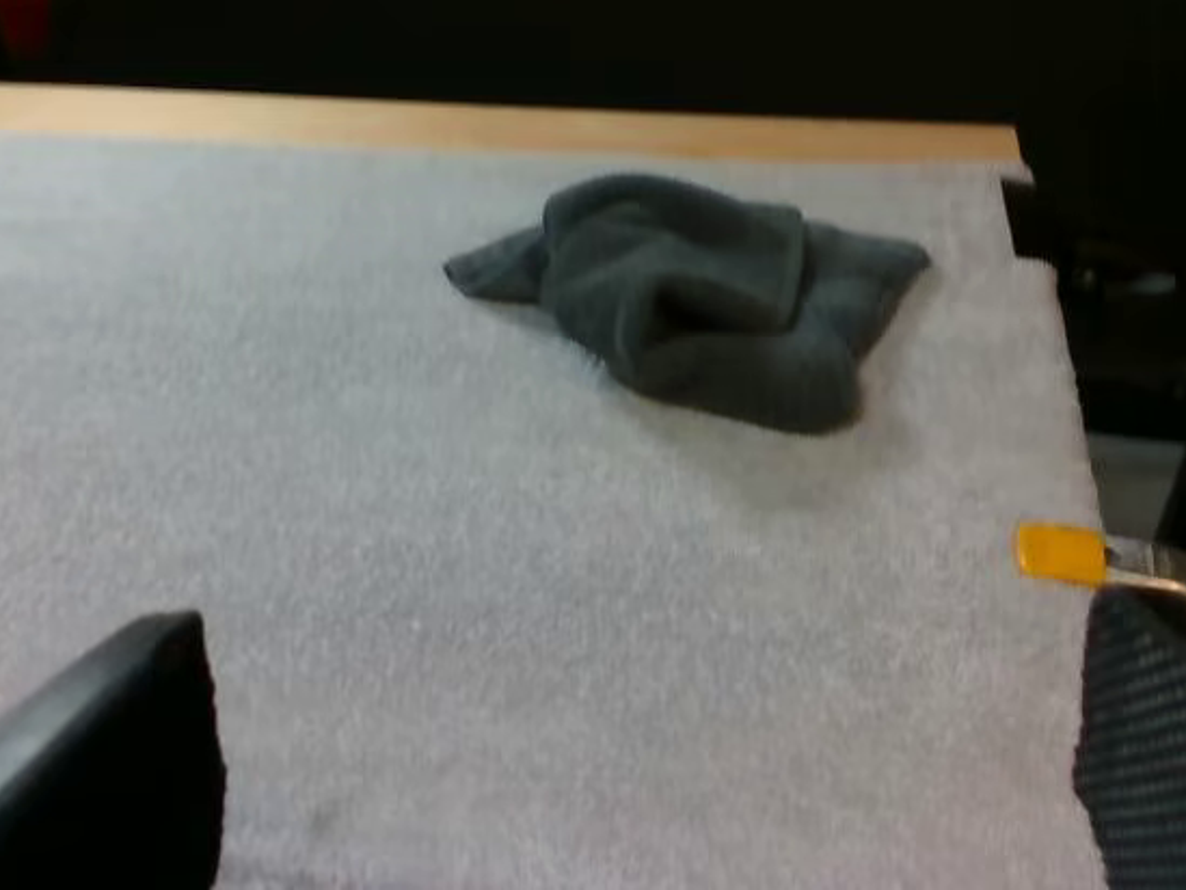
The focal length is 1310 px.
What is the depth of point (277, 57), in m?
1.221
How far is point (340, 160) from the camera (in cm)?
78.1
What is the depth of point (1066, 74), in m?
1.116
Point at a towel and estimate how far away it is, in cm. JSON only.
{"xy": [722, 305], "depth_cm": 60.4}
